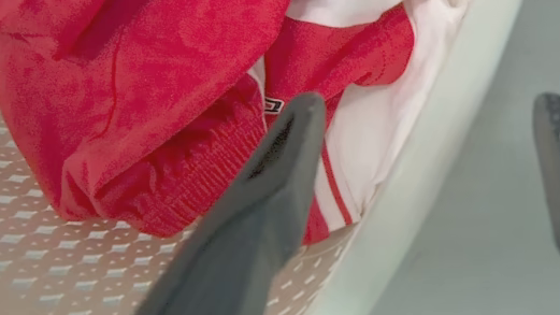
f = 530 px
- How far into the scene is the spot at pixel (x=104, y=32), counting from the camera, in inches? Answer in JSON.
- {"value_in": 10}
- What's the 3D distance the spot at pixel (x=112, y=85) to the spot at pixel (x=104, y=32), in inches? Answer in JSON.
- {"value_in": 1}
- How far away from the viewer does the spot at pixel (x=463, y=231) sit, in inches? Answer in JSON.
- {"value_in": 10}
